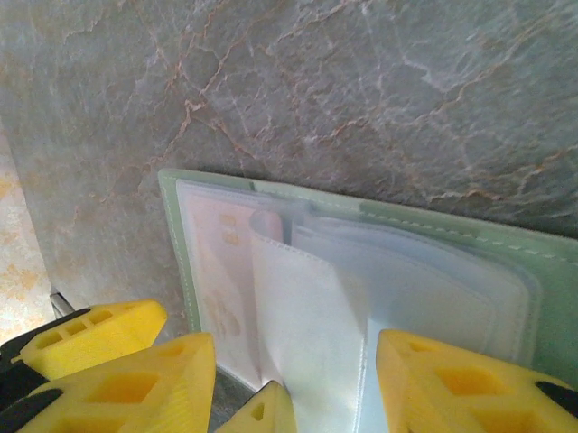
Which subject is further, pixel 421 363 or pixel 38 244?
pixel 38 244

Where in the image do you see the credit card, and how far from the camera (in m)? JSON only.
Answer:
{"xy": [217, 271], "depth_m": 0.147}

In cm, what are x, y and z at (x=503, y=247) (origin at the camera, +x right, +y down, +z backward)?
(4.6, 0.7, -7.6)

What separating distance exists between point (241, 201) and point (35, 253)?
1.795 ft

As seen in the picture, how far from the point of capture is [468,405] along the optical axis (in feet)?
0.190

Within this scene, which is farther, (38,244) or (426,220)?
(38,244)

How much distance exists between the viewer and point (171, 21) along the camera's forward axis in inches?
5.50

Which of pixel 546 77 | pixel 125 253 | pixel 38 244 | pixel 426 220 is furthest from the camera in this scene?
pixel 38 244

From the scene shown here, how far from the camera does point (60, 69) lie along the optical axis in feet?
0.797

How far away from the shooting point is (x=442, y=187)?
83 mm

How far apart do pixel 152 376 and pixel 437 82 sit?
0.087 metres

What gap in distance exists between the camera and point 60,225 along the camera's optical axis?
36.8cm

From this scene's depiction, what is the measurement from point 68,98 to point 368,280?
0.257 meters

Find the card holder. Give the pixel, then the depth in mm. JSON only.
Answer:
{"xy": [452, 225], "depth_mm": 83}

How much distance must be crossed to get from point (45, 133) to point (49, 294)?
1.139 feet

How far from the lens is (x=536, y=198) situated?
0.071 m

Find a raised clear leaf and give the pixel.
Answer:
(308,307)

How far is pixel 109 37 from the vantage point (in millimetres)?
180

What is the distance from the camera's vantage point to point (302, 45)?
100 mm

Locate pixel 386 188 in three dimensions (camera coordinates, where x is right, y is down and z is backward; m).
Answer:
(0.025, -0.007, -0.094)
